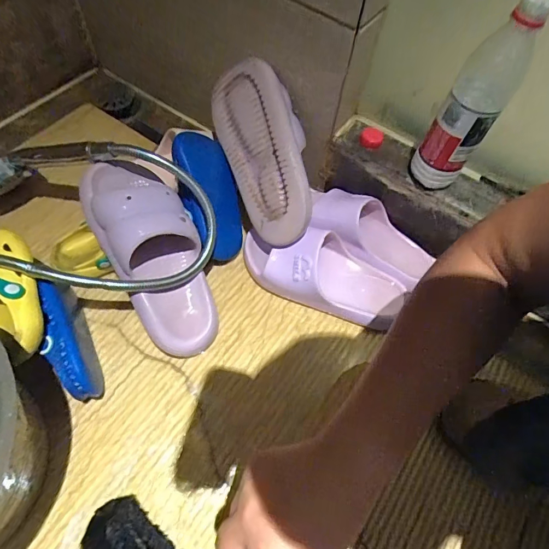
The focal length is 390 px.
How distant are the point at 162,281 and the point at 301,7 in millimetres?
359

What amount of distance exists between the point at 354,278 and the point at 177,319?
0.243m

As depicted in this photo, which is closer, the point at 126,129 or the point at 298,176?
the point at 298,176

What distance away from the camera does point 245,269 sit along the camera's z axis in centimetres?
56.9

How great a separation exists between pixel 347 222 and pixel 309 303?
0.449 ft

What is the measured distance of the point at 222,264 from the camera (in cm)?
57.2

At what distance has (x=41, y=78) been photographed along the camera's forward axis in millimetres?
739

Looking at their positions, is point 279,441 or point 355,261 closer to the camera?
point 279,441

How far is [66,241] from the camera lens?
1.772 feet

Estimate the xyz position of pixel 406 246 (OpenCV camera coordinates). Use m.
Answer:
(0.200, -0.042, 0.598)

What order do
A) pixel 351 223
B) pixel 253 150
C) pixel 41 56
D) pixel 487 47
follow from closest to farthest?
pixel 487 47 → pixel 253 150 → pixel 351 223 → pixel 41 56

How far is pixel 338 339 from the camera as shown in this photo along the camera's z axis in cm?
52.9

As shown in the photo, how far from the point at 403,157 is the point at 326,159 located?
0.115m

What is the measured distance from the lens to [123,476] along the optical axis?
17.19 inches

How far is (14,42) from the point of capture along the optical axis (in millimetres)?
694

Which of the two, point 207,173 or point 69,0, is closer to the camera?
point 207,173

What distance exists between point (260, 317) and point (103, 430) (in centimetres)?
23.0

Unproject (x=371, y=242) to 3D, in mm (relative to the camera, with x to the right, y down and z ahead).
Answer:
(143, -47, 581)

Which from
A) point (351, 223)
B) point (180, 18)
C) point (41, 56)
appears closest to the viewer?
point (351, 223)

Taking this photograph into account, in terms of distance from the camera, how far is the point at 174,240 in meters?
0.474

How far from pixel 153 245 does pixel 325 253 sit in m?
0.233

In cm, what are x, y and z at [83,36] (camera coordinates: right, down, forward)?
(-34.8, -43.4, 71.9)

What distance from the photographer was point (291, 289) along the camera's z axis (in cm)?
53.3
